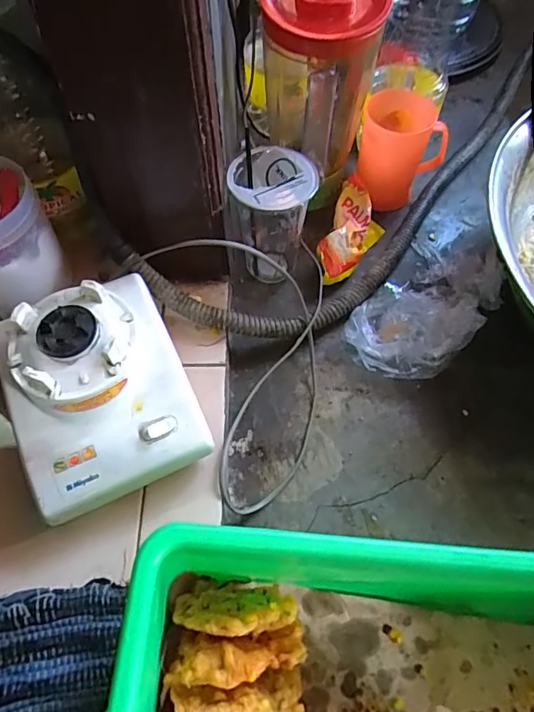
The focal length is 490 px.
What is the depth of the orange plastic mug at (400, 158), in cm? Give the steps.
Edges: (392, 88), (392, 211)
Physical span ≈ 15.9 cm
Span in pixels = 211 − 88 = 123 px
Depth = focal length × physical span ÷ span in pixels = 490 × 15.9 ÷ 123 = 63.3 cm
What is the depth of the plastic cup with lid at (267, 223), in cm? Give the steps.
Edges: (272, 145), (272, 284)
Physical span ≈ 15.6 cm
Span in pixels = 284 − 145 = 139 px
Depth = focal length × physical span ÷ span in pixels = 490 × 15.6 ÷ 139 = 55.0 cm
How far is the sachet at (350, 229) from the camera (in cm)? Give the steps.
Edges: (366, 190), (326, 285)
Physical span ≈ 12.6 cm
Span in pixels = √((366 − 326)² + (285 − 190)²) = 103 px
Depth = focal length × physical span ÷ span in pixels = 490 × 12.6 ÷ 103 = 59.9 cm
